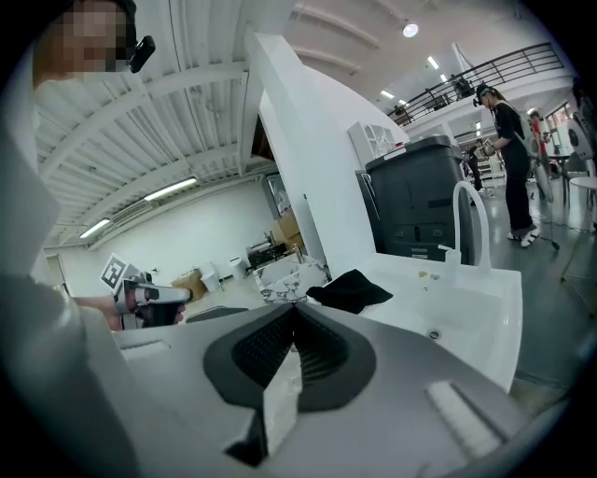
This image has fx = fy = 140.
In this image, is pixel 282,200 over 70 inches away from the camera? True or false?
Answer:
true
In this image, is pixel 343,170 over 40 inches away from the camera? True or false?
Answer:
false
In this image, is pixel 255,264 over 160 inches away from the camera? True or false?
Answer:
false
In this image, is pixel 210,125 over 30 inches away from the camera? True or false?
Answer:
true
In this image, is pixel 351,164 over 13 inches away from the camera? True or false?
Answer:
true
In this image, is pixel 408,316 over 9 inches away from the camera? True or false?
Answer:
true
